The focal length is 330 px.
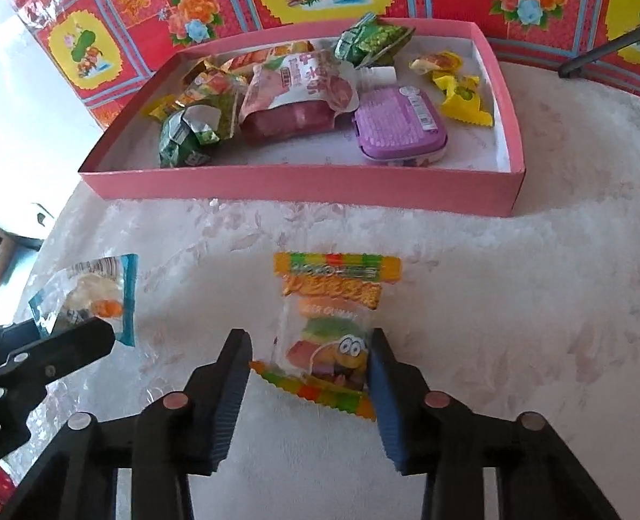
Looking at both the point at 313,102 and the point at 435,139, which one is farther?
the point at 313,102

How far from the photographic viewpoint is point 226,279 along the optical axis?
6.18 inches

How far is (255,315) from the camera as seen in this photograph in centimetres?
14.5

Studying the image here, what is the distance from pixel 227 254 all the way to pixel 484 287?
0.405 ft

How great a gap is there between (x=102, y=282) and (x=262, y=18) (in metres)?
0.246

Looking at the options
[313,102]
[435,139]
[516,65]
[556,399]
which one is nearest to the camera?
[556,399]

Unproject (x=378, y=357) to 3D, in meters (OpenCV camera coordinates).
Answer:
(0.018, 0.030, 0.099)

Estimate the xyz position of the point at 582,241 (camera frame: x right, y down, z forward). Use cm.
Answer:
(13.1, -0.8, 12.6)

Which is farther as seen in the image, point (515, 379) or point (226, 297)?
point (226, 297)

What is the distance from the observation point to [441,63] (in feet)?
0.588

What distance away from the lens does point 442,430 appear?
0.218ft

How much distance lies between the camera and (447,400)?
0.251 ft

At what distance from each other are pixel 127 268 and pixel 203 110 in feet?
0.341

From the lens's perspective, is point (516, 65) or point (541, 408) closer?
point (541, 408)

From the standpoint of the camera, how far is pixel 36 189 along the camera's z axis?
2.027 ft

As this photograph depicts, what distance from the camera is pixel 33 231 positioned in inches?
34.97

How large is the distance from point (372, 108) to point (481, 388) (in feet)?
0.492

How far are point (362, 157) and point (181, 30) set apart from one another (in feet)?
0.774

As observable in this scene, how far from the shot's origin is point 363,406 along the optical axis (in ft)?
0.344

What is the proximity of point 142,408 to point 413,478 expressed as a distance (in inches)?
4.88

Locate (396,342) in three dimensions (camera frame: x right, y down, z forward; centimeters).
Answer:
(3.0, 3.3, 12.7)

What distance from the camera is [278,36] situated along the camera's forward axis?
239 millimetres

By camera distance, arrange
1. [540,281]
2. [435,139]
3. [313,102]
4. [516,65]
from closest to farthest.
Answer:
[540,281]
[435,139]
[313,102]
[516,65]
